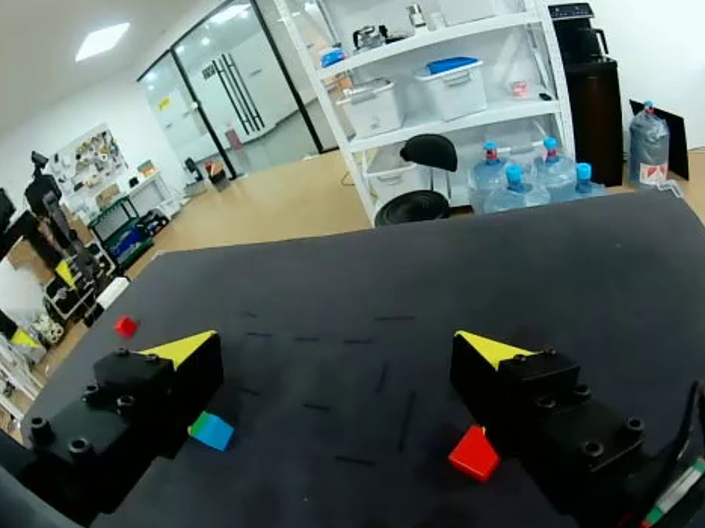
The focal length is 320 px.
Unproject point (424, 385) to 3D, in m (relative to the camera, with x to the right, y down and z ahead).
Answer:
(0.064, 0.111, 0.268)

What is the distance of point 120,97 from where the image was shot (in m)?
3.20

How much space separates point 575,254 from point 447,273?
0.16 meters

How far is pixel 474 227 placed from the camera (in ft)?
1.34

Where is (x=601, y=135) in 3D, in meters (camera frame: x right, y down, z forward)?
(1.258, -0.594, 1.135)

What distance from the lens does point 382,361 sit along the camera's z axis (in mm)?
307

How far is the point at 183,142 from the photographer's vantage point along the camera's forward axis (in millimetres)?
3976

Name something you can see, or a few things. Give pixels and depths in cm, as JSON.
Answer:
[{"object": "red cube", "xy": [471, 453], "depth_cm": 17.8}, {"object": "purple cube", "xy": [209, 432], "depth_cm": 26.5}]

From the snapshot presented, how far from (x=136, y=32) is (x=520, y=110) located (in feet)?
13.54

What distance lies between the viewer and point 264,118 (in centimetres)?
342.1

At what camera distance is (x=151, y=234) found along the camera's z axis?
350.1 cm

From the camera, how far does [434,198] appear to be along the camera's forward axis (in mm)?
1254

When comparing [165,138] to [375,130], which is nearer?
[375,130]

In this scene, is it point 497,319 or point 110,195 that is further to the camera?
point 110,195

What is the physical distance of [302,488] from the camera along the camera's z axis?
0.733 feet

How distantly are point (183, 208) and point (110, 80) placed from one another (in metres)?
2.32

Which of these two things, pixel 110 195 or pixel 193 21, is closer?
pixel 193 21

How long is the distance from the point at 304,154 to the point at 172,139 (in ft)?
7.29
